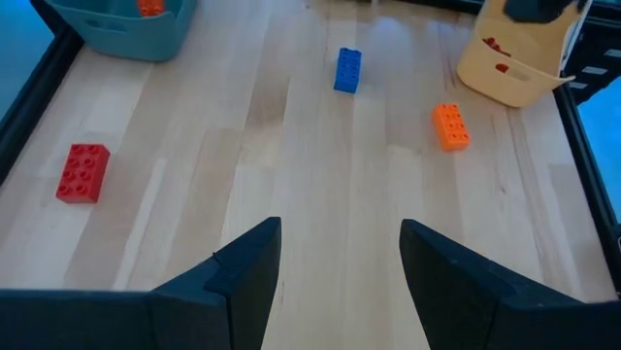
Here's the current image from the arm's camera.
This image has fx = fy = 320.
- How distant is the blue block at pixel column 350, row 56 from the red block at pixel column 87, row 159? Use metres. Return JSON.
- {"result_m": 0.361}
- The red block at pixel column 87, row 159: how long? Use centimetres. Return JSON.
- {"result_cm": 6.6}
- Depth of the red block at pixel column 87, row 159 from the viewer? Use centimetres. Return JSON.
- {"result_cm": 34.1}
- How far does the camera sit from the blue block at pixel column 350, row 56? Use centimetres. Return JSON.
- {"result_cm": 46.0}
